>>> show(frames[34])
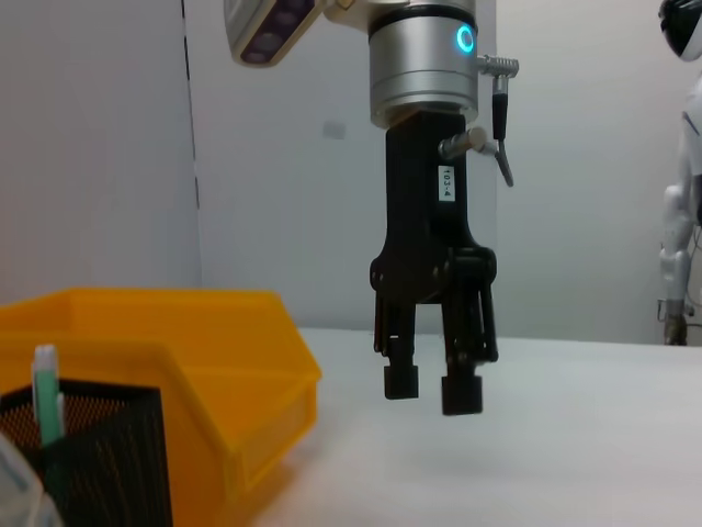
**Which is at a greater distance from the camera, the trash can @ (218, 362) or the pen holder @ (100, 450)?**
the trash can

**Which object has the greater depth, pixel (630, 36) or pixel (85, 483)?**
pixel (630, 36)

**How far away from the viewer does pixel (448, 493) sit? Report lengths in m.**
0.425 m

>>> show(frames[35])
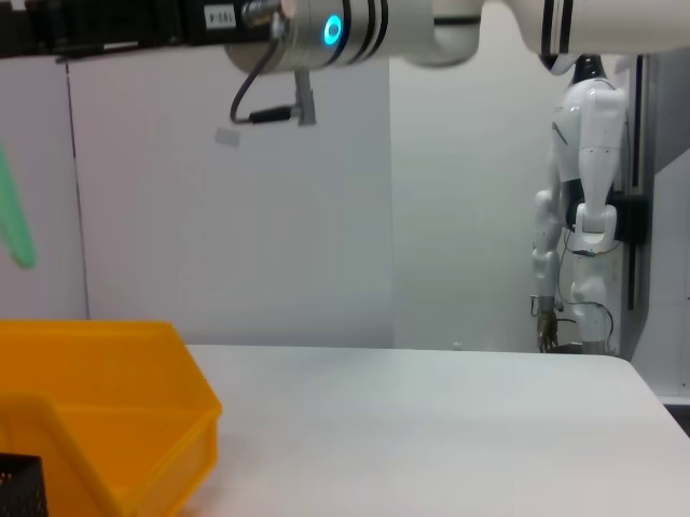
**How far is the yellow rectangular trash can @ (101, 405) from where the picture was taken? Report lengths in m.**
0.452 m

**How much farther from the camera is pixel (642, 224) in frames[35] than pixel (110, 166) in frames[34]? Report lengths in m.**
1.121 m

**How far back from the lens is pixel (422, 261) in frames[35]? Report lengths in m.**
2.339 m

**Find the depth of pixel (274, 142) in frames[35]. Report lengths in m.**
0.800 m

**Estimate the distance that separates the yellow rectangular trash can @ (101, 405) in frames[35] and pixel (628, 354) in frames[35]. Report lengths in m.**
1.755 m

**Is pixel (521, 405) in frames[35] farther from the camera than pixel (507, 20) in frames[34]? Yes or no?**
no

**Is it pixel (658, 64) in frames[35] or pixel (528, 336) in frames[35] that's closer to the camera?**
pixel (658, 64) in frames[35]

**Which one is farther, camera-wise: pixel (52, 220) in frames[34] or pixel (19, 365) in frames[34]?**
pixel (52, 220) in frames[34]

